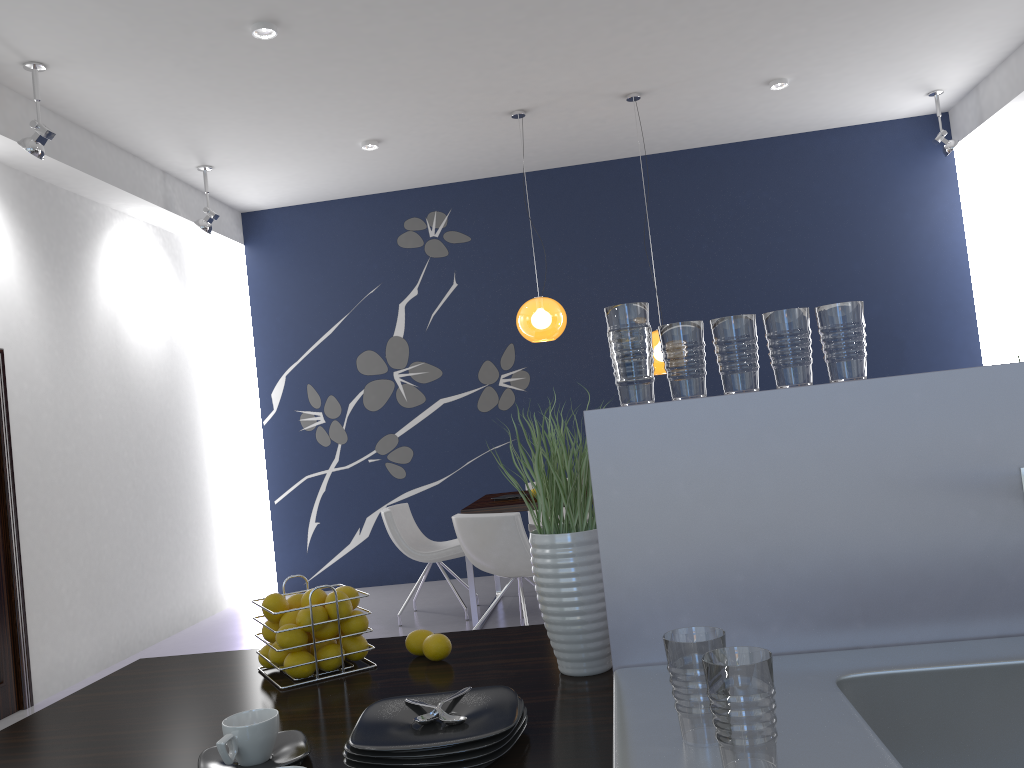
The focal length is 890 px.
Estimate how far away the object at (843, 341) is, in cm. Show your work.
Edge pixels: (839, 302), (846, 380)
True span: about 12.1 cm
Span in the image = sqrt((846 - 839)^2 + (380 - 302)^2) = 78 px
Depth = focal length * true span / span in the image = 890 * 12.1 / 78 = 138.1 cm
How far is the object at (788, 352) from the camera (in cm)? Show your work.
Edge pixels: (785, 308), (793, 385)
True span: about 12.0 cm
Span in the image = sqrt((793 - 785)^2 + (385 - 308)^2) = 77 px
Depth = focal length * true span / span in the image = 890 * 12.0 / 77 = 138.7 cm
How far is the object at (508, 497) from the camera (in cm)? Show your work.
Edge pixels: (491, 498), (521, 496)
True span: about 20.5 cm
Span in the image = sqrt((521 - 491)^2 + (498 - 496)^2) = 30 px
Depth = focal length * true span / span in the image = 890 * 20.5 / 30 = 608.2 cm
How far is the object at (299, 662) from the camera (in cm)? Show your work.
Edge pixels: (283, 664), (315, 665)
True span: about 6.0 cm
Span in the image = sqrt((315 - 283)^2 + (665 - 664)^2) = 32 px
Depth = focal length * true span / span in the image = 890 * 6.0 / 32 = 166.9 cm
